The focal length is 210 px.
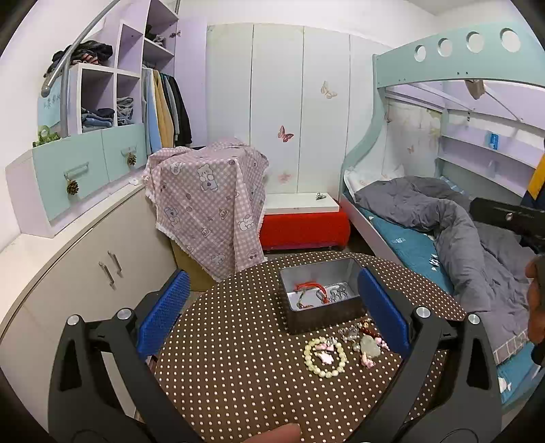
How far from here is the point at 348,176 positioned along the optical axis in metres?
1.615

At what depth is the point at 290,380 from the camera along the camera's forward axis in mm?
213

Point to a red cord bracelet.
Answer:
(308, 290)

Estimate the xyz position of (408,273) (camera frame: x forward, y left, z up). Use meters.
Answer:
(0.392, -0.304, -0.140)

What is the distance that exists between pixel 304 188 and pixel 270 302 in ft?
4.798

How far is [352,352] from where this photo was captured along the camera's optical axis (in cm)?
24.6

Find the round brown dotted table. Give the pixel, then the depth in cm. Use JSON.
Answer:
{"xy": [231, 367], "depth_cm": 23.0}

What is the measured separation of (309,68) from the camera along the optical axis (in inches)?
52.77

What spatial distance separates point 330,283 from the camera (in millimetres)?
377

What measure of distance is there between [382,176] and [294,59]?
1.226m

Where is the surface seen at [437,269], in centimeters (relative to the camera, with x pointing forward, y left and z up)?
(74.9, -78.1, -27.6)

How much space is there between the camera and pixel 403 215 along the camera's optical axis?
44.13 inches

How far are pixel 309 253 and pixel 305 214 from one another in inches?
39.63

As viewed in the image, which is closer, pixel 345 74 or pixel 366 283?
pixel 366 283

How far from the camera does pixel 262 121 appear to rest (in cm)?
150.6

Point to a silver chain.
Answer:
(337, 292)

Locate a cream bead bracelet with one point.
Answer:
[325, 356]

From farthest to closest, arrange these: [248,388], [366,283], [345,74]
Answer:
[345,74], [248,388], [366,283]

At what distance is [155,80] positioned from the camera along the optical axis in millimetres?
899

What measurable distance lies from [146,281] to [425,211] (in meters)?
1.538

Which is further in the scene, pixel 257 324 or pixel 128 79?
pixel 128 79

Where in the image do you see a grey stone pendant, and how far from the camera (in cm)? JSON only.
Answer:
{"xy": [369, 345], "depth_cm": 24.5}

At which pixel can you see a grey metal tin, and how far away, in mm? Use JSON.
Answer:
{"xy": [320, 315], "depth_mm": 272}
